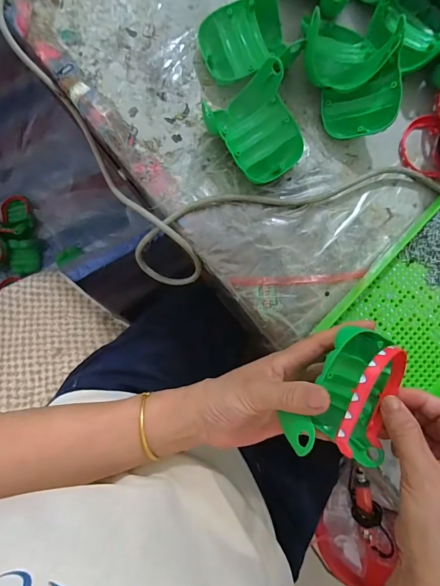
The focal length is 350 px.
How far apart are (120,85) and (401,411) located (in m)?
0.41

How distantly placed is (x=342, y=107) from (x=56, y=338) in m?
0.51

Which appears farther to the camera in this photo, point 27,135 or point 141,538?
point 27,135

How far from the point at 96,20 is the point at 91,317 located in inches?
15.67

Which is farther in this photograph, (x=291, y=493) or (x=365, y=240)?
(x=291, y=493)

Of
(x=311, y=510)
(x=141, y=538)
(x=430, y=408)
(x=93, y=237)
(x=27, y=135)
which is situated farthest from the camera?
(x=93, y=237)

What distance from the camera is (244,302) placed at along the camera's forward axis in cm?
37.6

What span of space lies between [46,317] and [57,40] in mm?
387

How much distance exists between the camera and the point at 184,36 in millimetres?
388

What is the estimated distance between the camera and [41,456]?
26.4 centimetres

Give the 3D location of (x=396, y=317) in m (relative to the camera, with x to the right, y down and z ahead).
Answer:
(0.189, 0.026, 0.371)

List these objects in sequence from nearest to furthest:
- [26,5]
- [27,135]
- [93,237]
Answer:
[26,5] → [27,135] → [93,237]

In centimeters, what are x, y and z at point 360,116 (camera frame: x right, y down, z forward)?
(15.2, -19.0, 37.5)

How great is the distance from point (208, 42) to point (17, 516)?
1.482 ft

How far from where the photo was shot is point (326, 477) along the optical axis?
45.9cm

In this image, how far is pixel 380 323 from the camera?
36.8 cm

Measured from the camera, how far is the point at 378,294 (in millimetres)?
371

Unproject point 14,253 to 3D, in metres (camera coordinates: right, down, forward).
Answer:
(-0.534, -0.102, 0.901)

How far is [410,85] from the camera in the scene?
42.3 cm

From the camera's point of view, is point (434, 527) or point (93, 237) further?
point (93, 237)

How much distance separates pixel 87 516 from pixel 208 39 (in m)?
0.45

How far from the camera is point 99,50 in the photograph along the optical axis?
373 mm

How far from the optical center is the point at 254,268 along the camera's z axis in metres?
0.37
